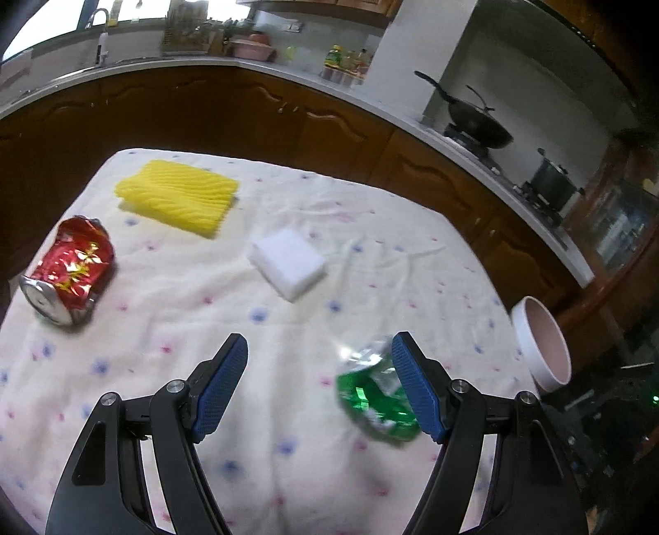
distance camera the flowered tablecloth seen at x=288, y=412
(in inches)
I'd estimate 6.2 inches.

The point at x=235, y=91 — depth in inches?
Somewhere near 39.0 inches.

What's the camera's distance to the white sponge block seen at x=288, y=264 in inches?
It's 9.0 inches away.

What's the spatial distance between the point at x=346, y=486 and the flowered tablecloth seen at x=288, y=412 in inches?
Best guess: 2.8 inches.

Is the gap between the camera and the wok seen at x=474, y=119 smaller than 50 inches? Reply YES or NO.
YES

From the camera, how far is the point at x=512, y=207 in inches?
24.2 inches from the camera.

